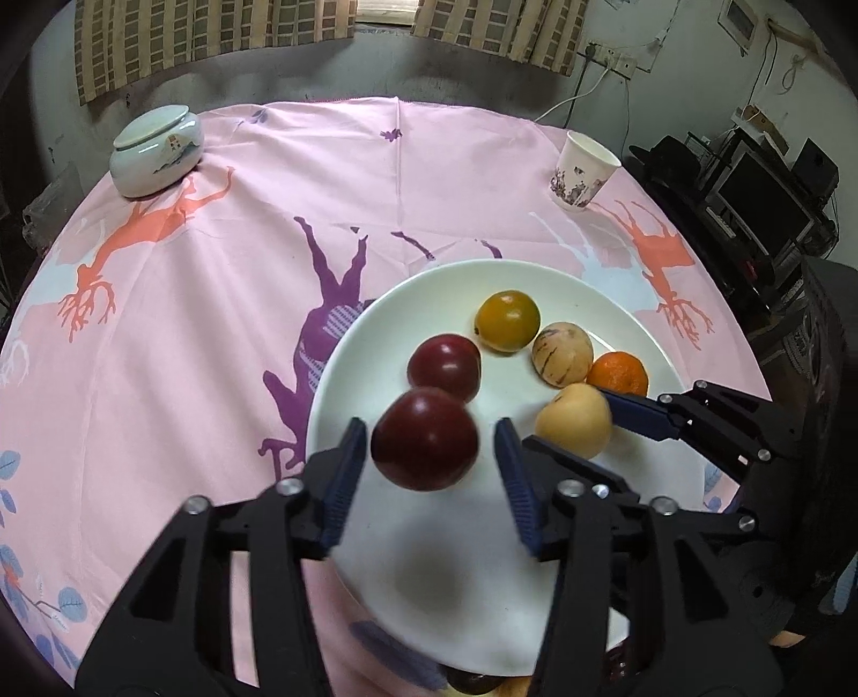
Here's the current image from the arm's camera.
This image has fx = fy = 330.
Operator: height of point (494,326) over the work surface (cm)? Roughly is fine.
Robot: Its height is 3 centimeters.
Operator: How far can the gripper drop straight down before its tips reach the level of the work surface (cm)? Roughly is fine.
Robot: The tips are 5 centimeters up.
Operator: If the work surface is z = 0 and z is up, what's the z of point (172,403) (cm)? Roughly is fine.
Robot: It's 0 centimeters up.
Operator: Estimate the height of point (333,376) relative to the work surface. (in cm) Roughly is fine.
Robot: Its height is 3 centimeters.
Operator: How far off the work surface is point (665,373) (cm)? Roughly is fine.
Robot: Its height is 3 centimeters.
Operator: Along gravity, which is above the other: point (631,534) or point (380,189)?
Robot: It's point (631,534).
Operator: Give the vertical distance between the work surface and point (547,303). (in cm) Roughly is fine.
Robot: It's 2 centimeters up.
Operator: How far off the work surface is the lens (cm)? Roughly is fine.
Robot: The camera is at 18 centimeters.
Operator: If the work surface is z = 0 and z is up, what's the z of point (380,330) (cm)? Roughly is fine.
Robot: Its height is 3 centimeters.
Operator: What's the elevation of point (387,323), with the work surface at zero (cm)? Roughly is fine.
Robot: Its height is 3 centimeters.
